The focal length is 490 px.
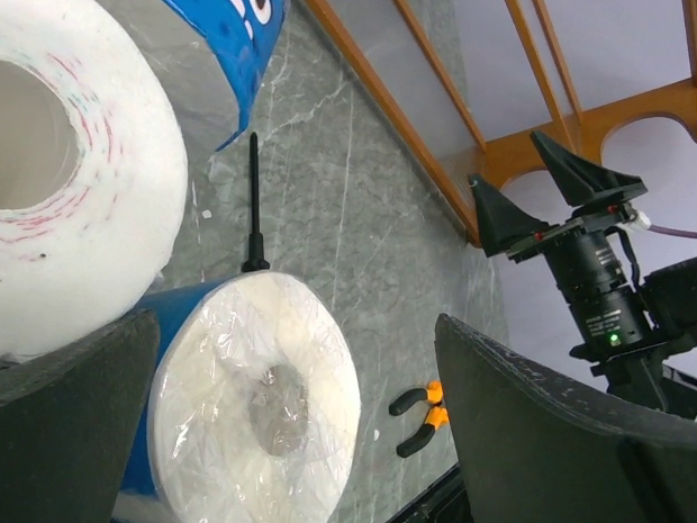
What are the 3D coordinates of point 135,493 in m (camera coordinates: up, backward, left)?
(-0.075, -0.151, 0.069)

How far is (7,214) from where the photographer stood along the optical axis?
0.352 ft

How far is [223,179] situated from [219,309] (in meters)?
0.174

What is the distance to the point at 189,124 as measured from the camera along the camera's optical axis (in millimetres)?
224

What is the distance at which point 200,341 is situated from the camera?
0.162 meters

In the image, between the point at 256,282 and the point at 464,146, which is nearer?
the point at 256,282

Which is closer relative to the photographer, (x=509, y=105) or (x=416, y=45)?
(x=416, y=45)

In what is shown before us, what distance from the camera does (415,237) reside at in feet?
1.831

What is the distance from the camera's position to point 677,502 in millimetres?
56

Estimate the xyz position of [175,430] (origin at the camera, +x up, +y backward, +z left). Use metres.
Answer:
(-0.053, -0.148, 0.054)

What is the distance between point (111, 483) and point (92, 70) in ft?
0.362

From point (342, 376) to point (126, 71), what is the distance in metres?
0.152

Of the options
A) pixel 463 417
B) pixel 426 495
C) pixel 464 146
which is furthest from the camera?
pixel 464 146

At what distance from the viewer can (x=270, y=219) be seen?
0.358 metres

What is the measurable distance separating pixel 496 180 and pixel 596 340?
35.2 centimetres

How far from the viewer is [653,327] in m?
0.442

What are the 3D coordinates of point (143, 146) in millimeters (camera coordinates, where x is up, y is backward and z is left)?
(34, -142, 62)

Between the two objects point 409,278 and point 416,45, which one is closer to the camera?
point 409,278

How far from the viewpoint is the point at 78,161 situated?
12.4 cm

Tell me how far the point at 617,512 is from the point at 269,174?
33.0 cm

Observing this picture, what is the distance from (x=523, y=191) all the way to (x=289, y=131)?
0.515 metres

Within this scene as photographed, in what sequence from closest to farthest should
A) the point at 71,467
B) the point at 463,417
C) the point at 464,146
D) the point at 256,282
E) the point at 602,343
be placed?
the point at 71,467 → the point at 463,417 → the point at 256,282 → the point at 602,343 → the point at 464,146

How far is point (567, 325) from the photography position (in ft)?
2.473
